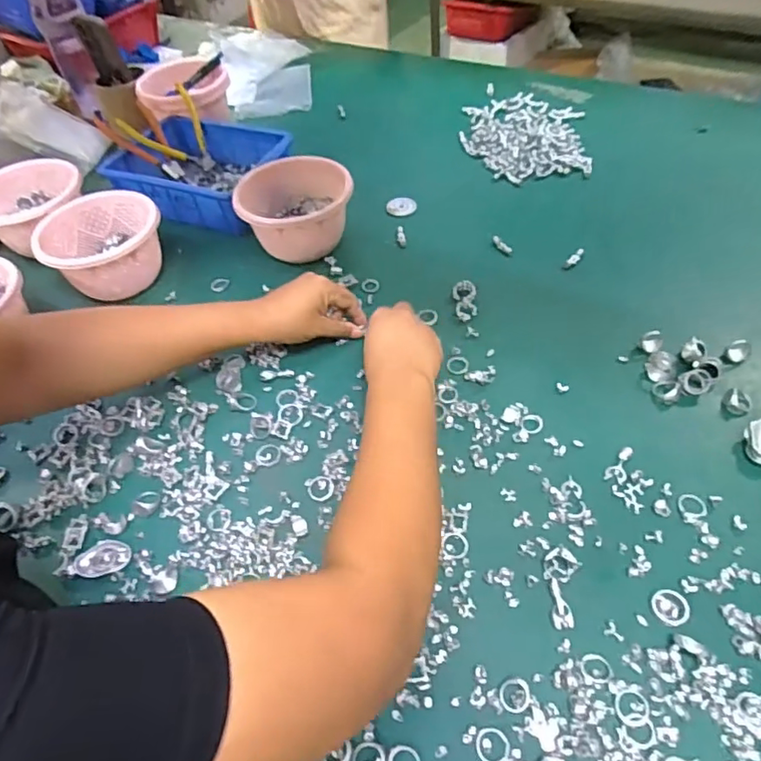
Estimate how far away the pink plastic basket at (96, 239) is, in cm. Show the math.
Endpoints: (31, 246), (161, 246)
Actual size ≈ 16.9 cm
Apparent size = 161 - 31 = 130 px
Focal length ≈ 560 px
Distance = focal length × actual size / apparent size = 560 × 16.9 / 130 = 72.8 cm
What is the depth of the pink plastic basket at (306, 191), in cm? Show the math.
Endpoints: (232, 194), (352, 194)
Actual size ≈ 15.9 cm
Apparent size = 352 - 232 = 120 px
Distance = focal length × actual size / apparent size = 560 × 15.9 / 120 = 74.2 cm
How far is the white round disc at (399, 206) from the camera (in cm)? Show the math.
Endpoints: (385, 207), (417, 207)
Actual size ≈ 4.6 cm
Apparent size = 417 - 385 = 32 px
Distance = focal length × actual size / apparent size = 560 × 4.6 / 32 = 80.5 cm
